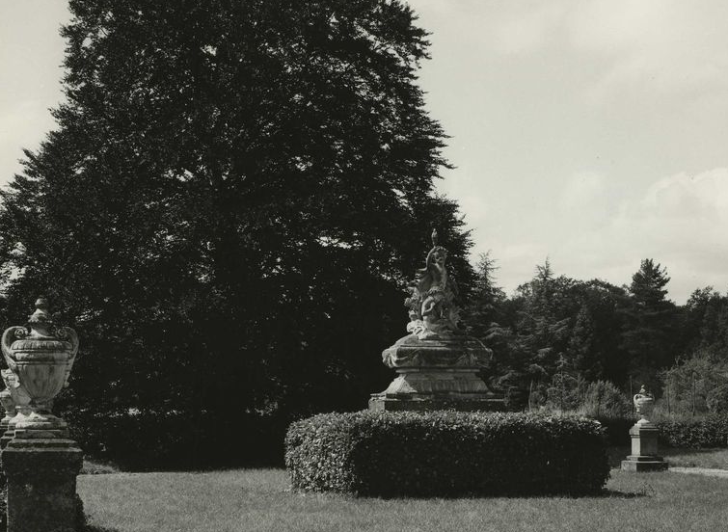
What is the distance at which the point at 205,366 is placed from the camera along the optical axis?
78.4ft

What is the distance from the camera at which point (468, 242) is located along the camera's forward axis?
27.6 metres

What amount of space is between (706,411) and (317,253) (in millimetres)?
19877

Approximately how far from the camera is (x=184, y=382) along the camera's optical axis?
2403 centimetres

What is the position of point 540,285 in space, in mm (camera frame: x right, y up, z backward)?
(11850, -1327, -67813)

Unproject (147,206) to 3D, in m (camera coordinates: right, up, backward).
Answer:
(-5.19, 1.42, -24.46)

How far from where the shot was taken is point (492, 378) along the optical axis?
5345 centimetres

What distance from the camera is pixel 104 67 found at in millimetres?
24965

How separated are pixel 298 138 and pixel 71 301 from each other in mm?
7016

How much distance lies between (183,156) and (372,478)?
12259mm

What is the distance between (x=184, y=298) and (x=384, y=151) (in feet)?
21.7

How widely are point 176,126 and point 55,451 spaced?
56.8 feet

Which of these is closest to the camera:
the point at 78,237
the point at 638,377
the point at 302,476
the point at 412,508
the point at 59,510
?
the point at 59,510

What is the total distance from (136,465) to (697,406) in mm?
24374

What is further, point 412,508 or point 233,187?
point 233,187

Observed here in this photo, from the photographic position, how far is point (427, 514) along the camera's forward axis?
12.6 meters

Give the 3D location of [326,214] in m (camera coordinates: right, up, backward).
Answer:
(-0.89, 1.22, -23.96)

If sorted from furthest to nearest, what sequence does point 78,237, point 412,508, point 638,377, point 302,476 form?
point 638,377, point 78,237, point 302,476, point 412,508

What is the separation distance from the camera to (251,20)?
25044mm

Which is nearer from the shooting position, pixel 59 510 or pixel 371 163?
pixel 59 510

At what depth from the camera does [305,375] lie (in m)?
25.3

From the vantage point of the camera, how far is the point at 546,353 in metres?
60.1

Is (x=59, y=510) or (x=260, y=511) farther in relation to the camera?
(x=260, y=511)
